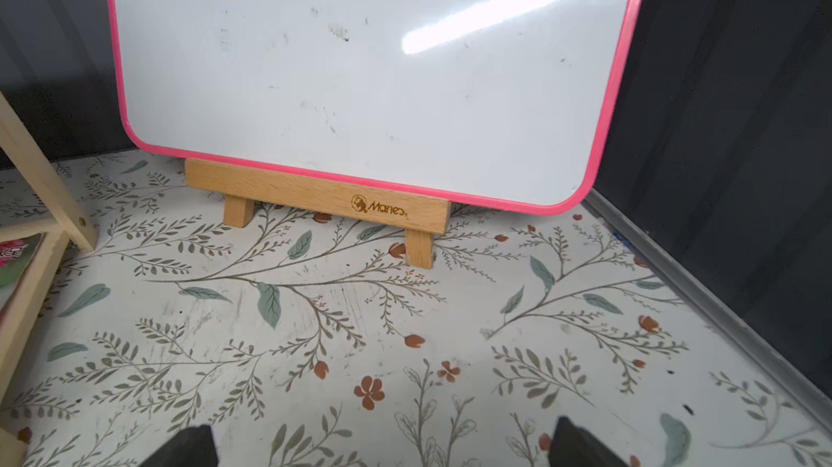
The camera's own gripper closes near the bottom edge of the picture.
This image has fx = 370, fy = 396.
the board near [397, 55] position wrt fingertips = right by 5 mm; up by 81 mm; forward by 194 mm
